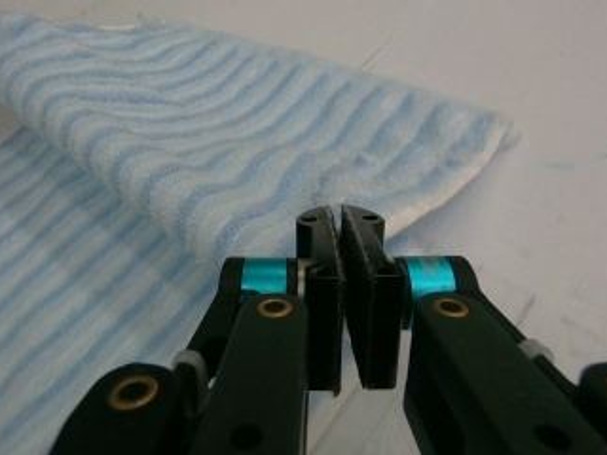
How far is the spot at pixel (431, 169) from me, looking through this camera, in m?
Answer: ~0.177 m
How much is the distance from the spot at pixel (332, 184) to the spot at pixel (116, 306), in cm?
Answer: ~10.2 cm
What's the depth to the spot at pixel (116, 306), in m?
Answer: ~0.167 m
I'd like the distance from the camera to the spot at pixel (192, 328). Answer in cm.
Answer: ~15.6 cm
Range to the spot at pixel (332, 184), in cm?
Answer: ~17.0 cm
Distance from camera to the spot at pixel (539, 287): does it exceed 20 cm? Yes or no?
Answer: no
